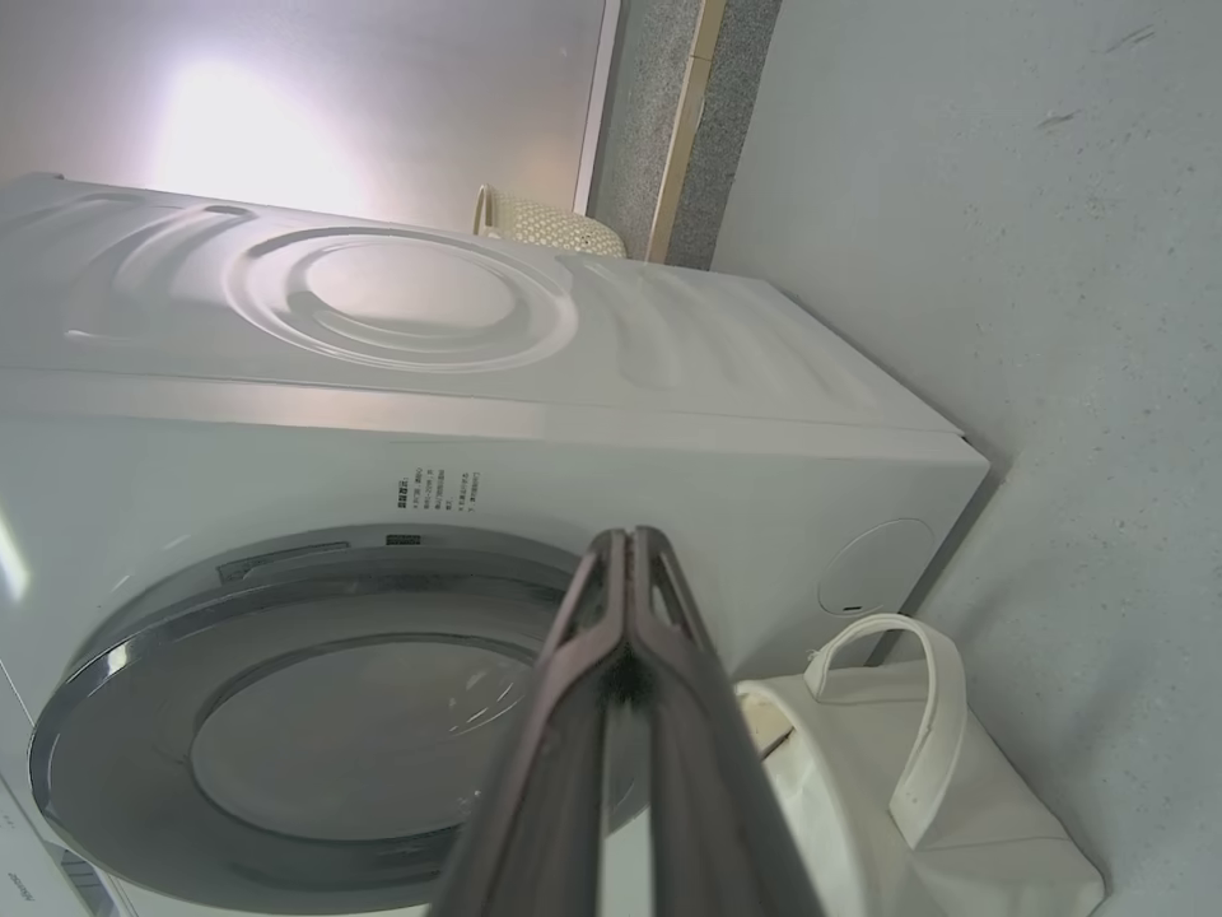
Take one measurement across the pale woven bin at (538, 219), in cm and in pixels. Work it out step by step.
Physical span ≈ 22.7 cm
Edge pixels: (477, 210), (614, 231)
Span in pixels = √((614 − 477)² + (231 − 210)²) = 139 px
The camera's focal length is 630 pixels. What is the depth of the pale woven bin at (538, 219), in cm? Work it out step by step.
Depth = focal length × physical span ÷ span in pixels = 630 × 22.7 ÷ 139 = 102.9 cm
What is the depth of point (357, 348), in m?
0.401
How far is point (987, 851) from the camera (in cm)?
40.1
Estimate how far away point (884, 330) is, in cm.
67.0
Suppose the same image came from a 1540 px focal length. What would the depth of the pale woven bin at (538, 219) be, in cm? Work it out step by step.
Depth = focal length × physical span ÷ span in pixels = 1540 × 22.7 ÷ 139 = 251.5 cm
